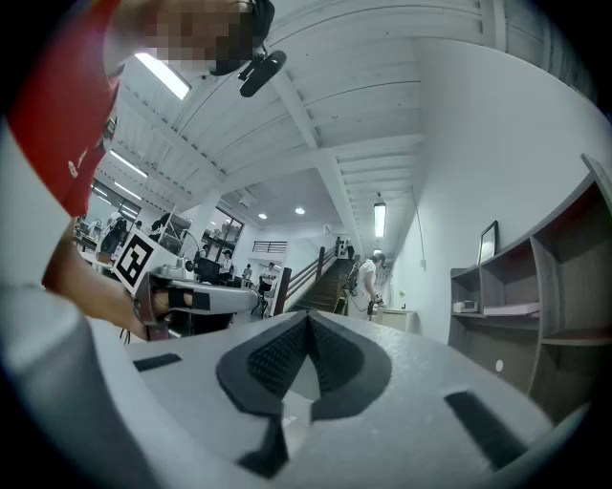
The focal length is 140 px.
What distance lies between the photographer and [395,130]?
118.4 cm

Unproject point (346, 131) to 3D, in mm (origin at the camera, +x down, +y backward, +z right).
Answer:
(-1338, -1466, 468)

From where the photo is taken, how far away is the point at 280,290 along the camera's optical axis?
3342 millimetres

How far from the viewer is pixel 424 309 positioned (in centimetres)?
134.5

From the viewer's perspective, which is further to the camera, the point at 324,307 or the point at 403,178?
the point at 324,307

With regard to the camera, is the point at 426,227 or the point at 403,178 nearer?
the point at 426,227

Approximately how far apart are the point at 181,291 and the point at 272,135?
221.2 centimetres

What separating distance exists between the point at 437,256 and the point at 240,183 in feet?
10.255

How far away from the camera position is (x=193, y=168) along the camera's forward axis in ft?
7.892

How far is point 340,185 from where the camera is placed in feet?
6.984

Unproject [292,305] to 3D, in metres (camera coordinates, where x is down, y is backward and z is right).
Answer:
(1.770, -3.755, -0.439)

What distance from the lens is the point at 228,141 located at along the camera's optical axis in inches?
71.96

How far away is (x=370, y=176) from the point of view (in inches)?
81.25

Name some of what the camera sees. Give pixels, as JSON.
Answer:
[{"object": "staircase", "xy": [335, 277]}]

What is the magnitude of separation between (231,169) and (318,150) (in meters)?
1.828

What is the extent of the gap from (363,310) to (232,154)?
3.307 metres

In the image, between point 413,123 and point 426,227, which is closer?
point 413,123

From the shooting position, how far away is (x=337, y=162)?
193.1 cm
